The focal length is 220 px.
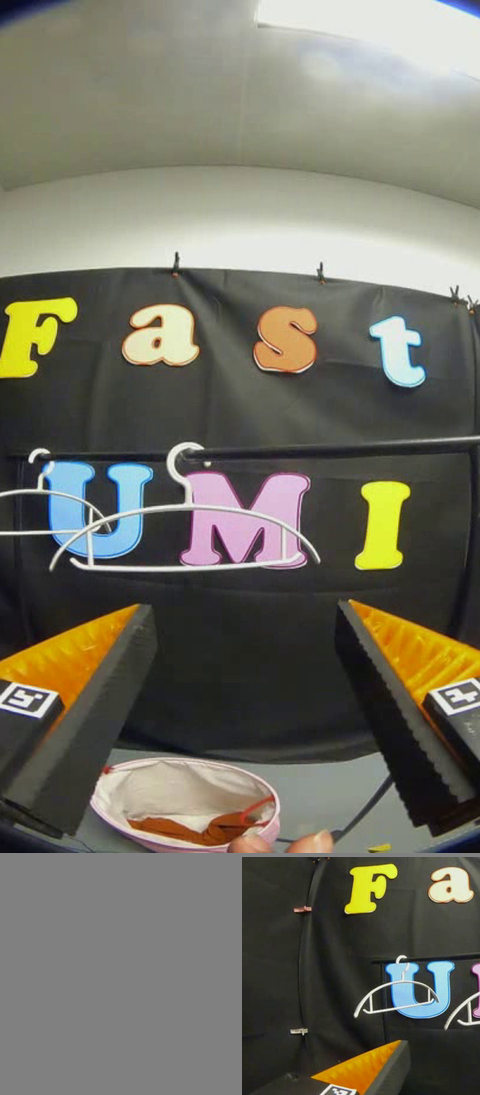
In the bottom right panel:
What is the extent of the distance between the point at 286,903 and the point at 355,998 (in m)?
0.653

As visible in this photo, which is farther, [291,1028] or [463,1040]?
[291,1028]

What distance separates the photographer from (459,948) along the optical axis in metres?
0.949

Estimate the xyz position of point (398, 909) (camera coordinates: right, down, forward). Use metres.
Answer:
(0.176, -0.379, 1.049)

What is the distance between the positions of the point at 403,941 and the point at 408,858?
1.799 ft

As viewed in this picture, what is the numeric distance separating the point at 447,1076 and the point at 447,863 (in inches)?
51.24

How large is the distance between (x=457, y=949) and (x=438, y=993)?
0.261 m

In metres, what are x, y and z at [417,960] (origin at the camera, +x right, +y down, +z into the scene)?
(0.178, -0.057, 0.666)

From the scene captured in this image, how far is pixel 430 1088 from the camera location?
98.7 cm

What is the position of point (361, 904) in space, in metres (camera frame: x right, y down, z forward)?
(-0.017, -0.420, 1.111)

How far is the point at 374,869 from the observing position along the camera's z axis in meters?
1.096

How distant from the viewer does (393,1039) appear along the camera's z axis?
3.455ft

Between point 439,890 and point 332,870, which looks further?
point 332,870

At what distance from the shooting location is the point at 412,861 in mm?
1034

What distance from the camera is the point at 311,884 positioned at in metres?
1.208

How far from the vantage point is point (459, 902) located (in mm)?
946

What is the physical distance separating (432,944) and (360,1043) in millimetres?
701

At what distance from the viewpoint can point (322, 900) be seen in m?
1.188

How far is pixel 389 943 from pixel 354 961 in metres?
0.214

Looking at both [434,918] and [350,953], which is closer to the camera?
[434,918]

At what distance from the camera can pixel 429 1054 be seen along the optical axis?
980mm
